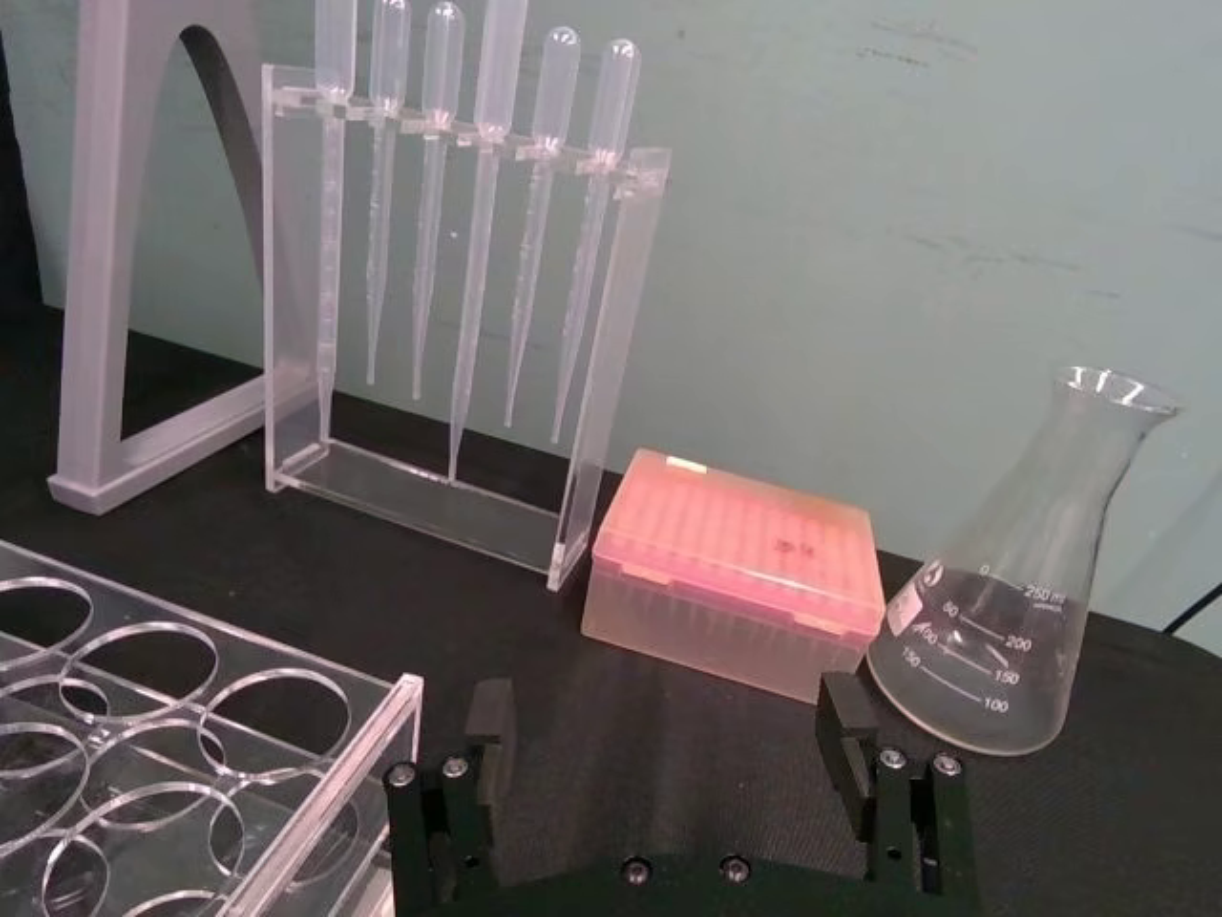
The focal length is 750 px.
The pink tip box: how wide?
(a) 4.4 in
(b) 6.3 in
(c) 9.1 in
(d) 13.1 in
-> a
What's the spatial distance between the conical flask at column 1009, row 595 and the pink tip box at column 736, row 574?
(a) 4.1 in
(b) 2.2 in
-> a
